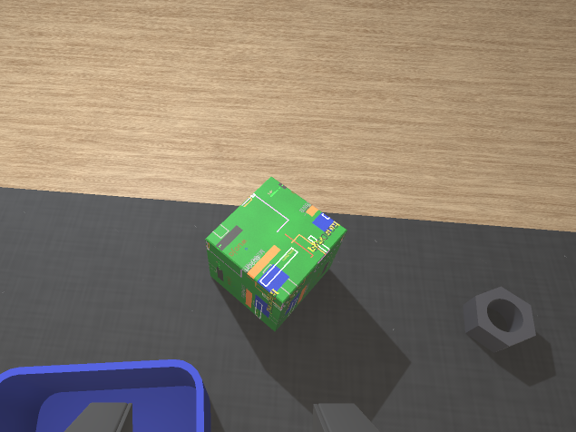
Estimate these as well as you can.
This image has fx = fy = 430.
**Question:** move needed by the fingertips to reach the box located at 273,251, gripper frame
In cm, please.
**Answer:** right 3.3, then up 1.2, then forward 17.9

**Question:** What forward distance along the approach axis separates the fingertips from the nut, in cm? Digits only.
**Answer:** 20.8

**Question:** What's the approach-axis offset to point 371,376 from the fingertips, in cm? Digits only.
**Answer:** 19.3

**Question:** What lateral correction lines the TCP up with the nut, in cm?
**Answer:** right 21.1

